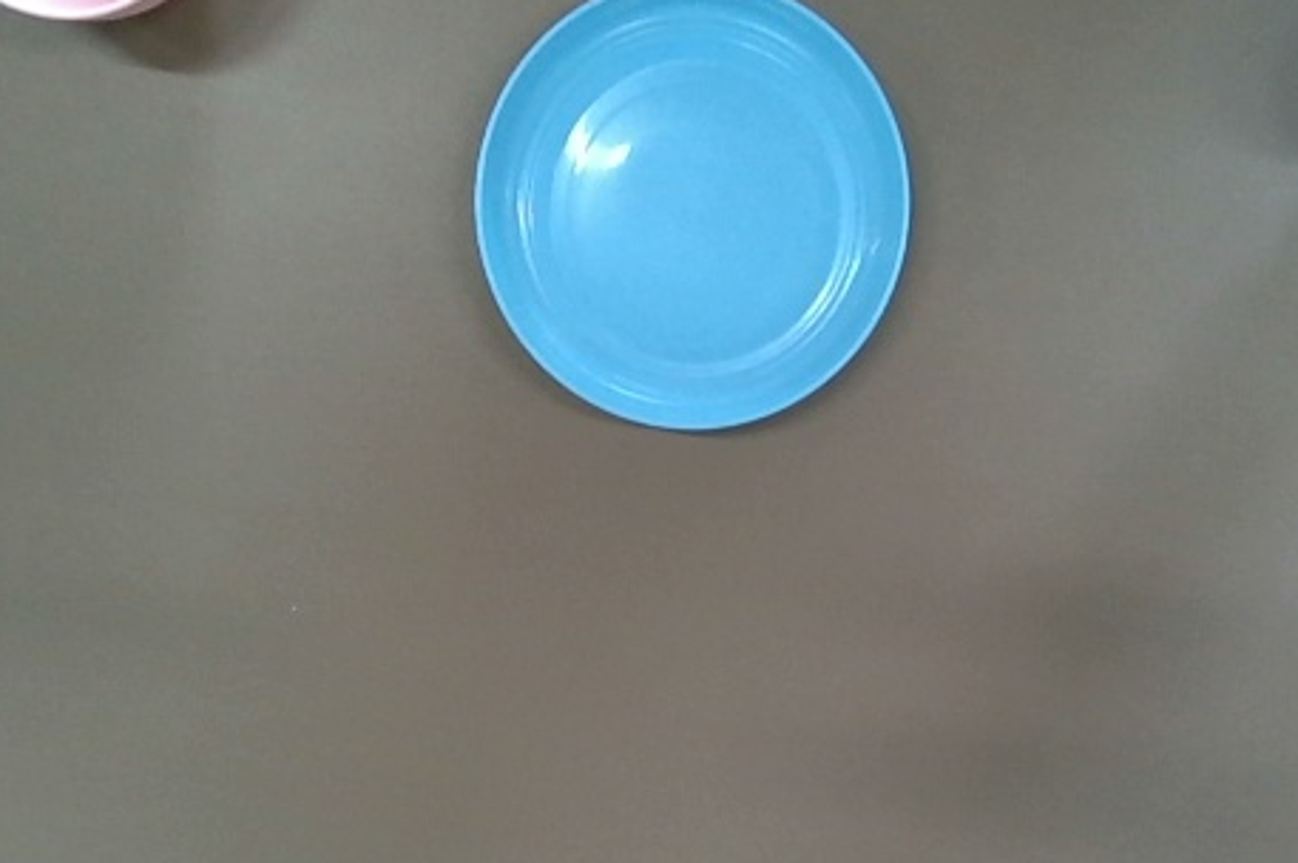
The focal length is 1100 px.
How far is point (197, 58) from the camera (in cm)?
51.4
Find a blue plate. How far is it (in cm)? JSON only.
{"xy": [694, 180], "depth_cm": 51.8}
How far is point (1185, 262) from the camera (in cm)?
52.7
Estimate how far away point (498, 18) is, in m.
0.507
